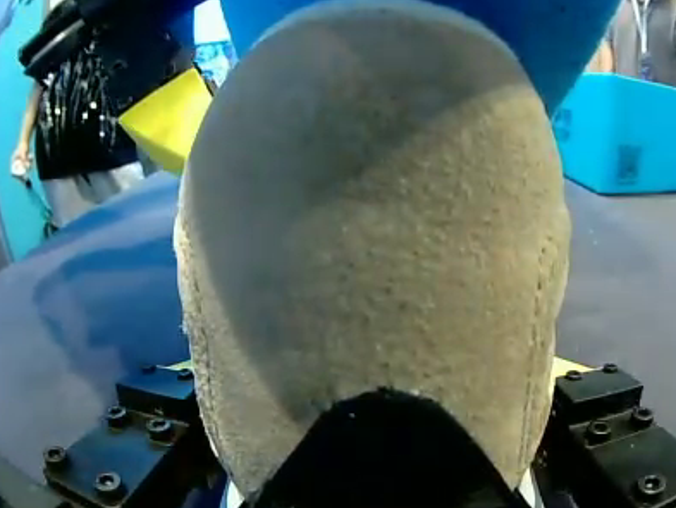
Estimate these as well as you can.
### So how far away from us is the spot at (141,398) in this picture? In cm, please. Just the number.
7.6

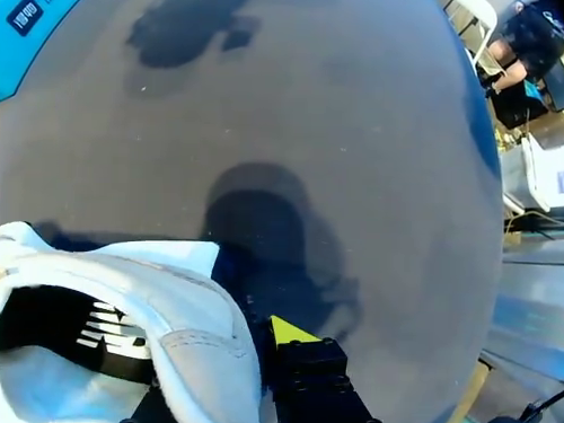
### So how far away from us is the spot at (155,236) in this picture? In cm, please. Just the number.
14.4

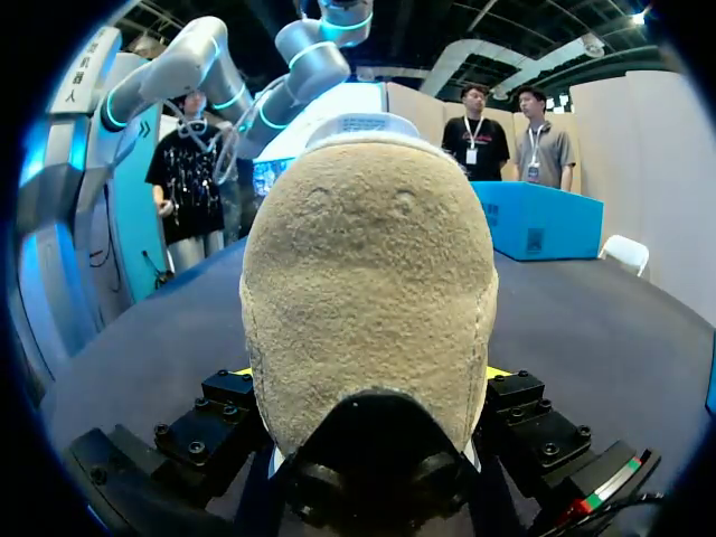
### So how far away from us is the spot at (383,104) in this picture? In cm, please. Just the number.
157.7

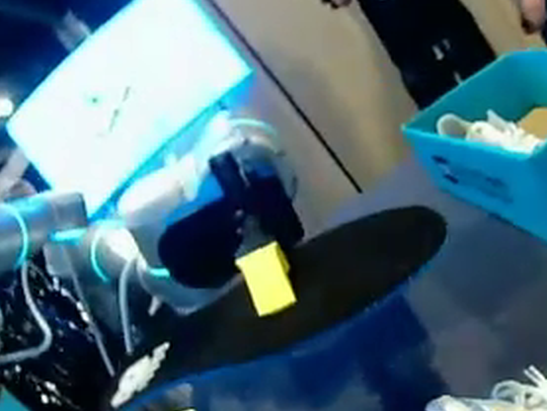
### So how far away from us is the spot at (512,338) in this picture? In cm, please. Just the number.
37.8

